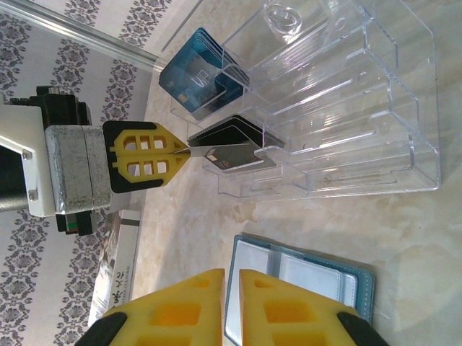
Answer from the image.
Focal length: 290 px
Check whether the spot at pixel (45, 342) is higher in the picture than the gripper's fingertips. No.
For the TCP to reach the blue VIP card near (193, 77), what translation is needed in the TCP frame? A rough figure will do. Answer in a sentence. The TCP reaches the blue VIP card near (193, 77) after a tool-frame translation of 1 inch to the left, 2 inches up and 7 inches forward.
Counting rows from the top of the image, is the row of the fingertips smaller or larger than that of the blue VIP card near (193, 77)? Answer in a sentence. The row number is larger for the fingertips.
